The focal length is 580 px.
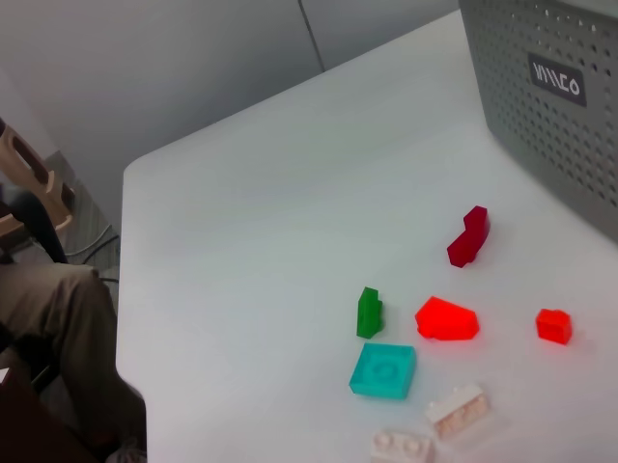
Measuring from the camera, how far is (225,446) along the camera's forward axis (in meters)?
0.359

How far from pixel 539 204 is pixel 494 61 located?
0.357 ft

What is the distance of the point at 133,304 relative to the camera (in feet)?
1.694

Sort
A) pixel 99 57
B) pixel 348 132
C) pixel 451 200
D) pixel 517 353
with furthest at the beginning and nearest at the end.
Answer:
pixel 99 57
pixel 348 132
pixel 451 200
pixel 517 353

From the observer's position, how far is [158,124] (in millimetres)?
868

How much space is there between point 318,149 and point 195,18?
0.308m

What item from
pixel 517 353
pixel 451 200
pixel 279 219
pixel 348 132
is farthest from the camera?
pixel 348 132

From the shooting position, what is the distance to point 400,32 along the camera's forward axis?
2.786ft

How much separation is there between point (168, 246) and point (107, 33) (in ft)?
1.220

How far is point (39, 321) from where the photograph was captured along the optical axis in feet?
3.613

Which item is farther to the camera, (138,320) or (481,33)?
(138,320)

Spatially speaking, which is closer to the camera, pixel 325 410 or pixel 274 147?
pixel 325 410

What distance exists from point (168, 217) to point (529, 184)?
362 millimetres

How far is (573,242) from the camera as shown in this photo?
0.390 metres

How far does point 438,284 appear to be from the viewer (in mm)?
404

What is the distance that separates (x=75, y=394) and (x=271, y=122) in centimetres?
75.2

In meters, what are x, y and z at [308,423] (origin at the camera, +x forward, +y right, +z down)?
(0.351, -0.004, 0.114)

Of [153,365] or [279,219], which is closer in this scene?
[153,365]

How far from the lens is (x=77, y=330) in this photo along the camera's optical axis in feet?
3.687

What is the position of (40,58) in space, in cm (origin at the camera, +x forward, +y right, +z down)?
(79.0, -36.7, -23.6)

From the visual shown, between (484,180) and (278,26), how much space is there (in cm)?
46.0

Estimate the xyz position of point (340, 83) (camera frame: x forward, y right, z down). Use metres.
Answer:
(0.739, 0.032, -0.191)

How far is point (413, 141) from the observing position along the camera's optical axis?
1.849 ft
